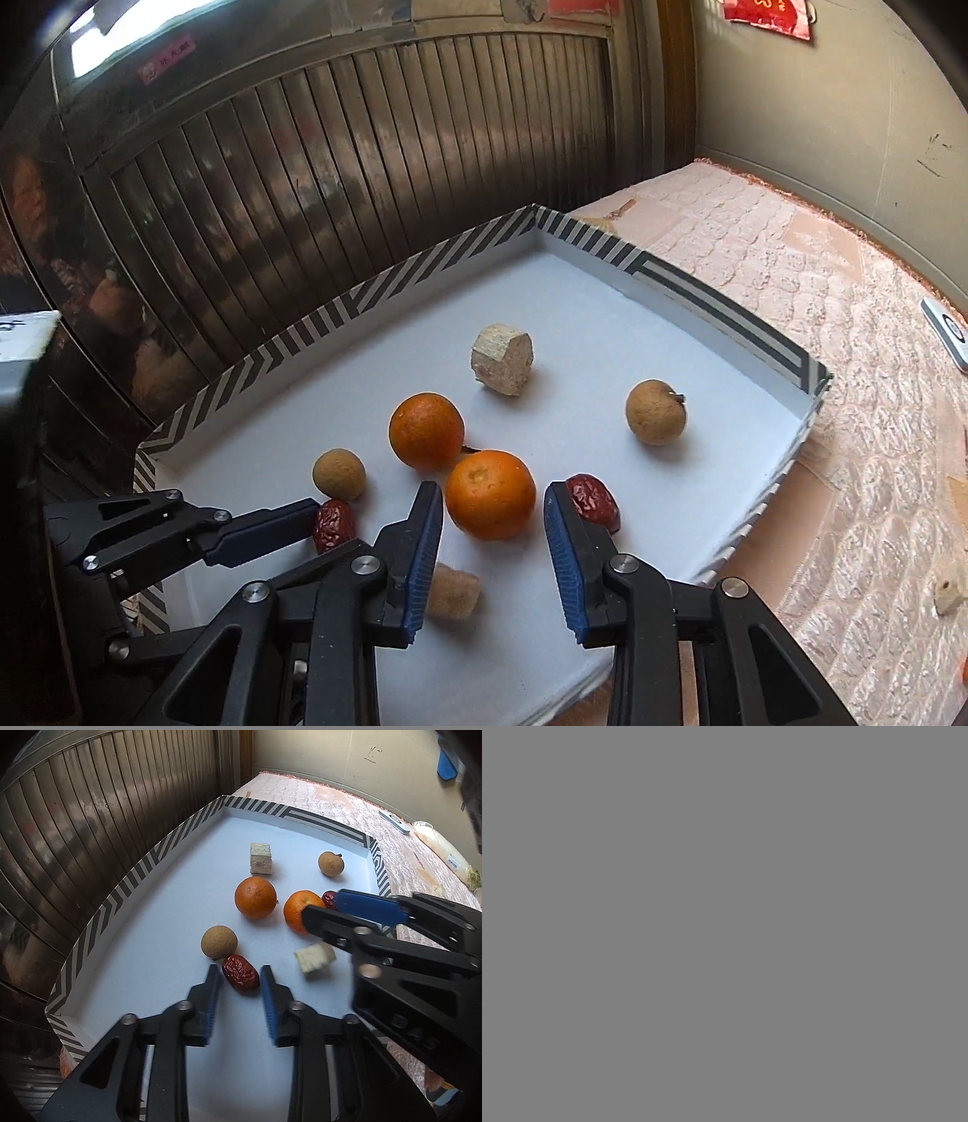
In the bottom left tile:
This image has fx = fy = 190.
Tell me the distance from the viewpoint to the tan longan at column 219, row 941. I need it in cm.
12.0 cm

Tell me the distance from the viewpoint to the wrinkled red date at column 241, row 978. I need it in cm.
11.3 cm

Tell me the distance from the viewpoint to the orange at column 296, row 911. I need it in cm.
12.7 cm

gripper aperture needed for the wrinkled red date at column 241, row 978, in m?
0.018 m

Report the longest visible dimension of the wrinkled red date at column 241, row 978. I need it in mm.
28 mm

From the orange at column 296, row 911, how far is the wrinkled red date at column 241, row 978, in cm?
6.1 cm

